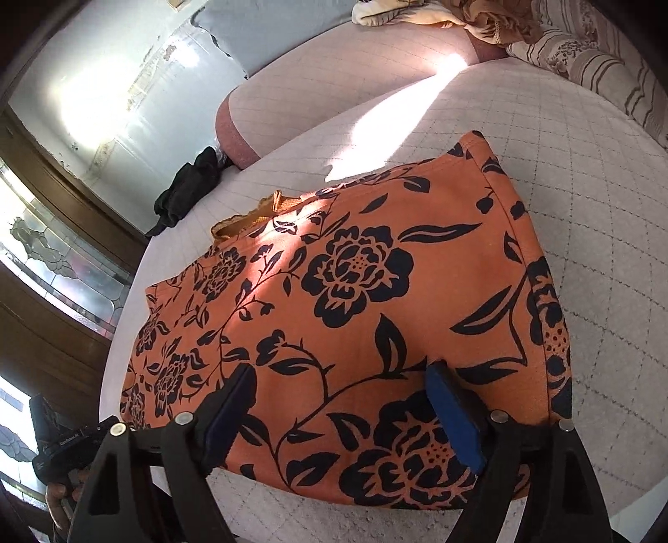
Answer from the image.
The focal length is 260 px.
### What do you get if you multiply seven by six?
Seven multiplied by six is forty-two.

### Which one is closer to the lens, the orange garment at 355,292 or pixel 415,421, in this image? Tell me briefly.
It looks like pixel 415,421 is nearer.

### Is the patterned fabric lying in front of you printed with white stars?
No, it is printed with black flowers and leaves.

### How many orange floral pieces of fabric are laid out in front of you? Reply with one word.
One

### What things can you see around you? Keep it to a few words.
Floral fabric, quilted surface, cushions, black cloth, gripper jaws

